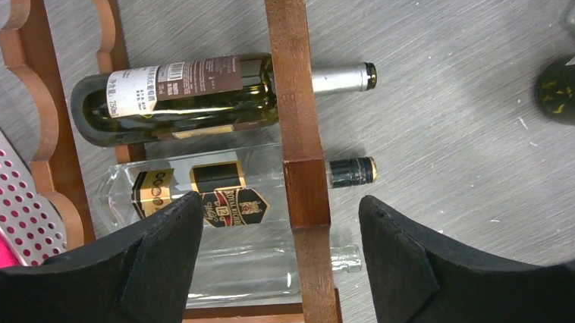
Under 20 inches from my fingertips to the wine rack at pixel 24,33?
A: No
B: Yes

B

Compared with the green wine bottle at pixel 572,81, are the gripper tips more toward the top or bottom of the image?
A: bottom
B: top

A

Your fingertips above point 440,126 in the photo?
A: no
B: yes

A

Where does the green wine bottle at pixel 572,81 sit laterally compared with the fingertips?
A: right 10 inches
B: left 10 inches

A

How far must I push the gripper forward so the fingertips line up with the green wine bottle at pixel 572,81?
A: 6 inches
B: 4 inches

A

